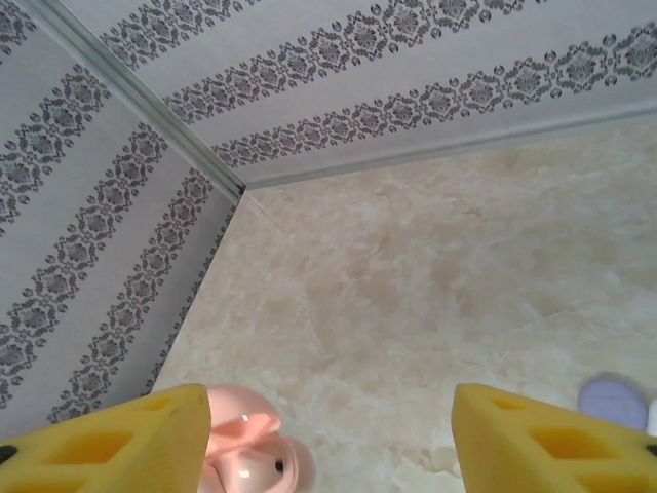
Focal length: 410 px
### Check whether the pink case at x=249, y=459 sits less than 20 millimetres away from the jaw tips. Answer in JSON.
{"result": false}

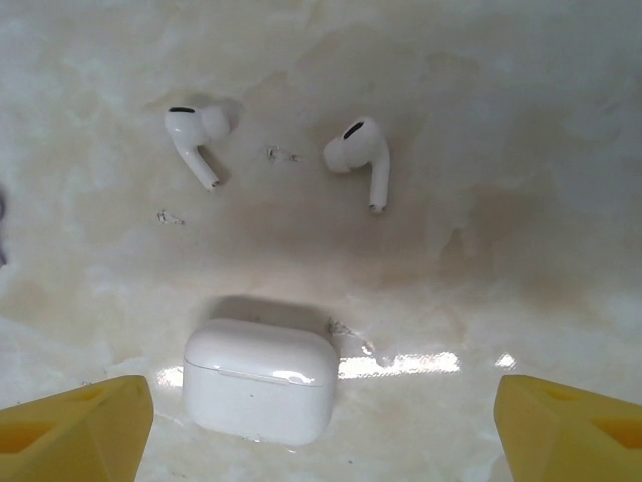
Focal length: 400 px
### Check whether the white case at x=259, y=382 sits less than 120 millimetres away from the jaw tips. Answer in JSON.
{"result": true}

